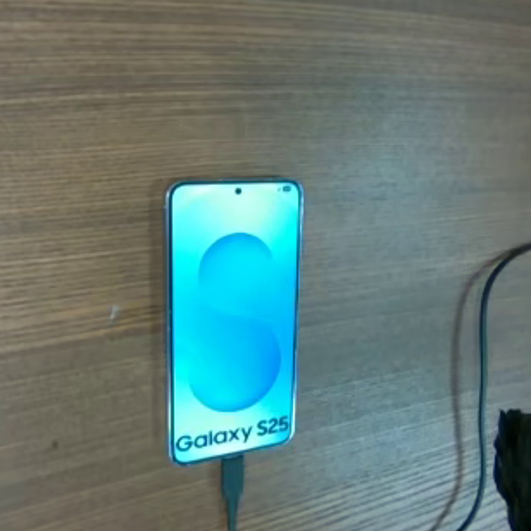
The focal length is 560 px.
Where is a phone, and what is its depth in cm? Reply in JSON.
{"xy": [235, 216], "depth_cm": 27.3}
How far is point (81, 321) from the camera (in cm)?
26.0
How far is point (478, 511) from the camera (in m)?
0.402
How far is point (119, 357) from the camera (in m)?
0.270
